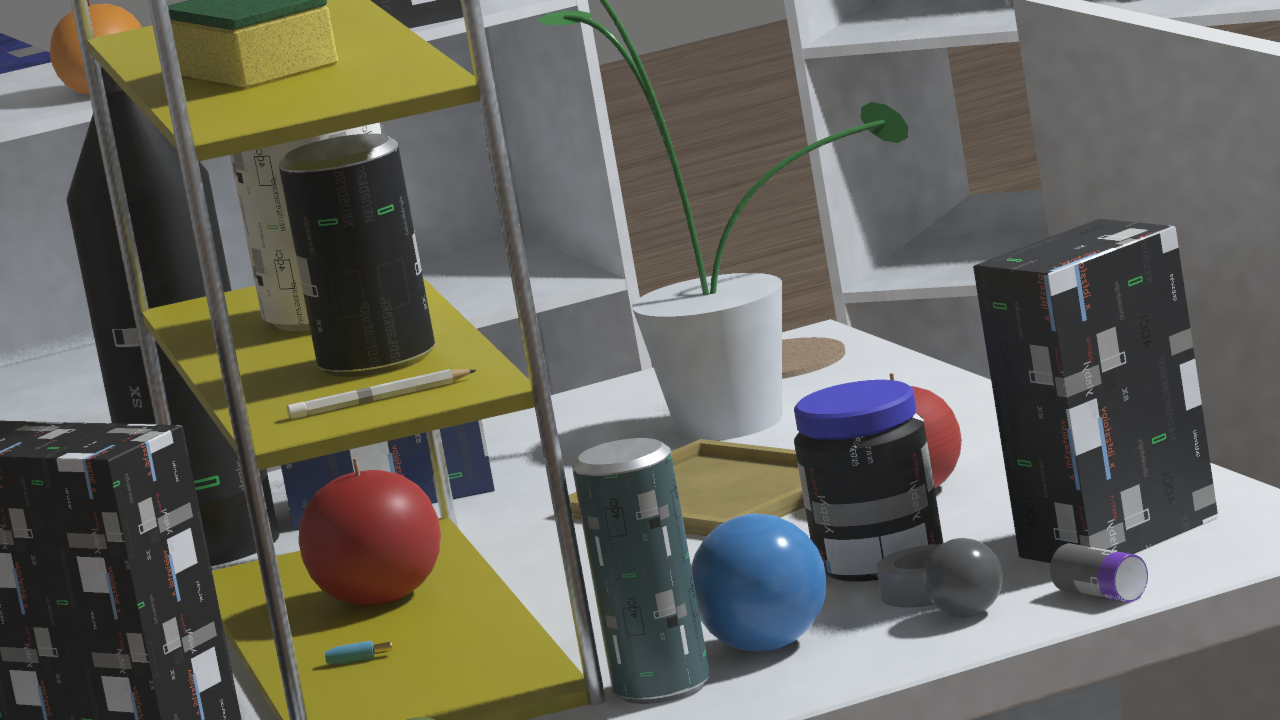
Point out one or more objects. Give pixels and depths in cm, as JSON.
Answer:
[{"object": "ball", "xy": [758, 582], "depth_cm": 266.7}, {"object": "pencil", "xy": [375, 393], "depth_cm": 266.5}]

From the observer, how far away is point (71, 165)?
423.1 centimetres

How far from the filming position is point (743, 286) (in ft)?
10.347

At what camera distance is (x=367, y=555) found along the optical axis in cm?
285.0

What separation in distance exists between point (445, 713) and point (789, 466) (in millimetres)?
438

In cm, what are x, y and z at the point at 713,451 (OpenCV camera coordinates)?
(4.6, 5.7, 309.5)

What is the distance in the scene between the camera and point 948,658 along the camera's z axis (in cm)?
264.2

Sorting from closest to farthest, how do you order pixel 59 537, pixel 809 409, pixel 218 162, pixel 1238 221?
pixel 59 537, pixel 809 409, pixel 1238 221, pixel 218 162

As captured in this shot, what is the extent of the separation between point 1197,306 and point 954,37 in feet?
2.913

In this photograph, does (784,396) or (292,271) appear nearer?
(292,271)

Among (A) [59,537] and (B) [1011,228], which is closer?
(A) [59,537]

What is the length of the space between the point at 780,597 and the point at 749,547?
3.2 cm

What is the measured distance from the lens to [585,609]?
2655mm

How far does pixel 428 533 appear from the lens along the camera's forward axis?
9.410ft

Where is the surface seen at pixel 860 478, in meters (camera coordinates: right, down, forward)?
(0.123, 0.066, 2.777)

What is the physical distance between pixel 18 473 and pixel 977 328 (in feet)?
6.879

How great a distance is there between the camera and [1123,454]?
275.1 centimetres

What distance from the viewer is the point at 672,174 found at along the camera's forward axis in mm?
6887
